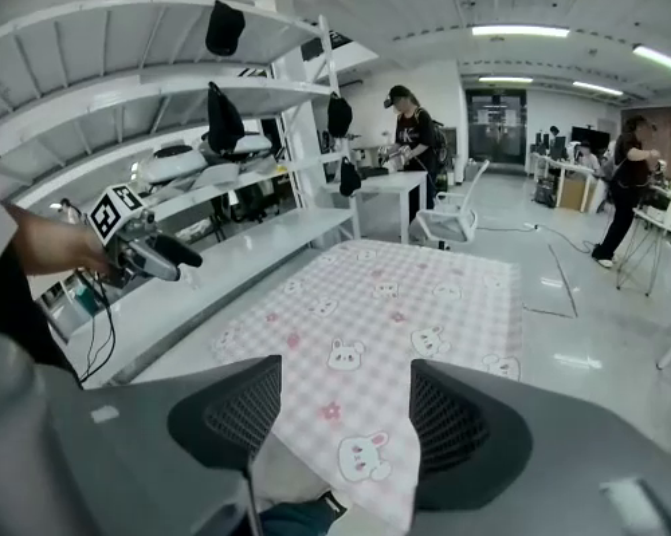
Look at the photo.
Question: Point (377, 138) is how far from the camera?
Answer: ~156.3 in.

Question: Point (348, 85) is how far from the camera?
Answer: ~139.2 in.

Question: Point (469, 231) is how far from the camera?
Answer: ~46.0 in.

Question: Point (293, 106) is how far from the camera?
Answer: ~47.8 in.

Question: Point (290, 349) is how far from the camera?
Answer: ~18.3 in.

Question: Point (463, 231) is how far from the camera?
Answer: ~46.4 in.

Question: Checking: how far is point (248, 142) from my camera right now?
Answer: ~33.8 in.

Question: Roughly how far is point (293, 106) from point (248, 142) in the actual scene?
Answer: ~26.2 in.

